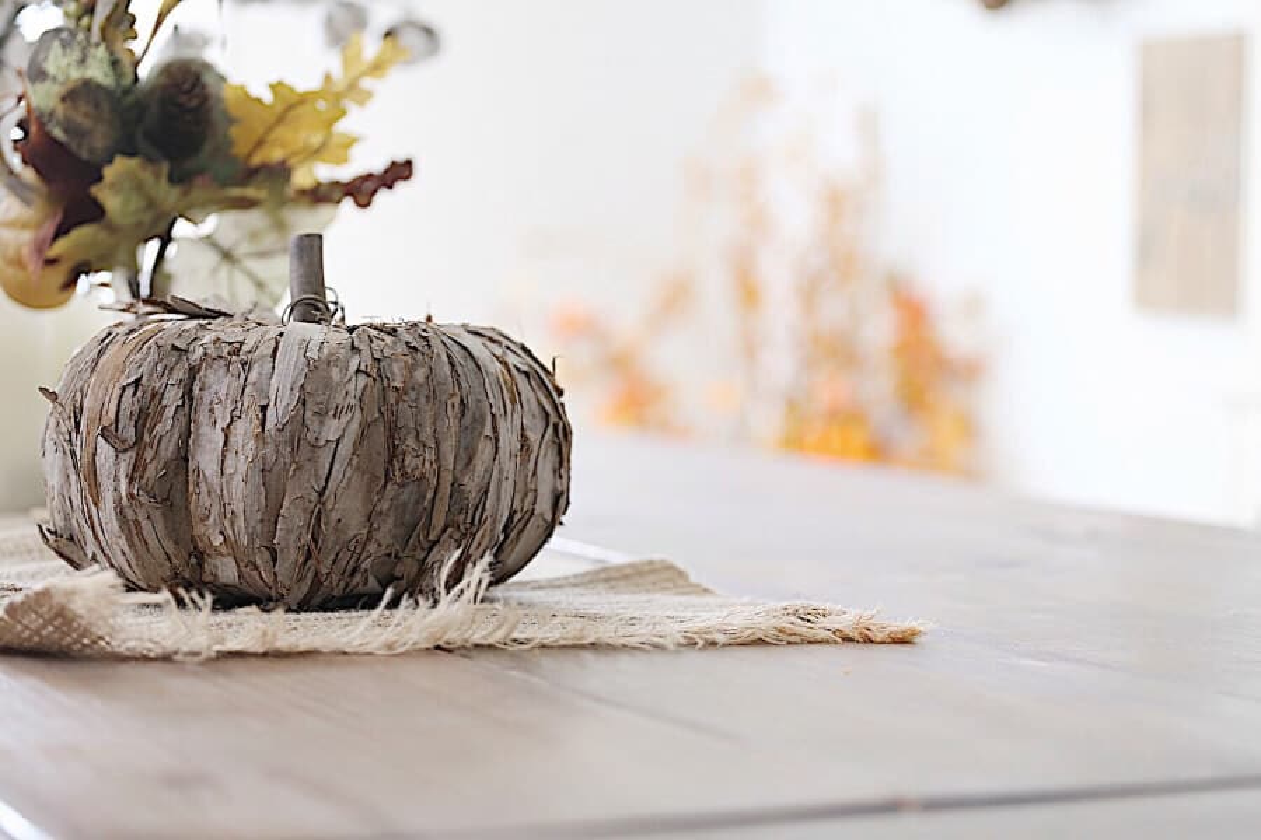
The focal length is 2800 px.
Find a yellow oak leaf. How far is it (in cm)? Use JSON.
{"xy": [306, 114], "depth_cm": 127.0}
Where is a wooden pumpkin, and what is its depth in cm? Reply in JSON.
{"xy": [304, 451], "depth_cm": 105.3}
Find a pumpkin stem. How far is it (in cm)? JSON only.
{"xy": [307, 280], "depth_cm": 112.2}
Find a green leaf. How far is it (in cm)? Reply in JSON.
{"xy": [140, 213], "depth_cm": 124.7}
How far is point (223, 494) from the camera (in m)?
1.057
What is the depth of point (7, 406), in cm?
136.6
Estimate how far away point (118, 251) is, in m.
1.264
